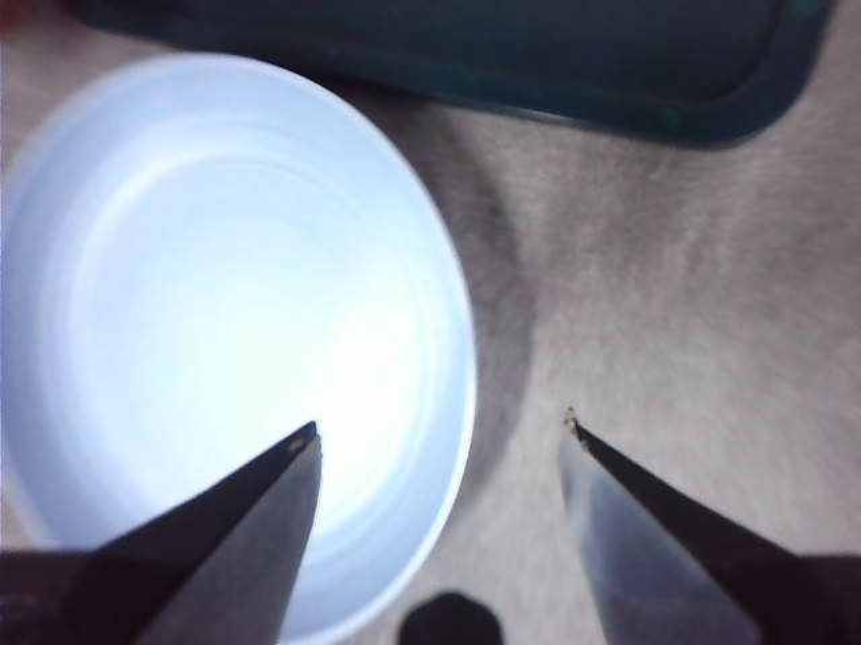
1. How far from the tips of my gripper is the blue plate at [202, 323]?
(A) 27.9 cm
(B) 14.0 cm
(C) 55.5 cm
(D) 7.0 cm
(B)
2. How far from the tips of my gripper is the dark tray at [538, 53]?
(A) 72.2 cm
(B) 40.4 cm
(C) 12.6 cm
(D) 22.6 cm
(C)
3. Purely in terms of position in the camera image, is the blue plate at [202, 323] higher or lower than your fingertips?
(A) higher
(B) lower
(A)
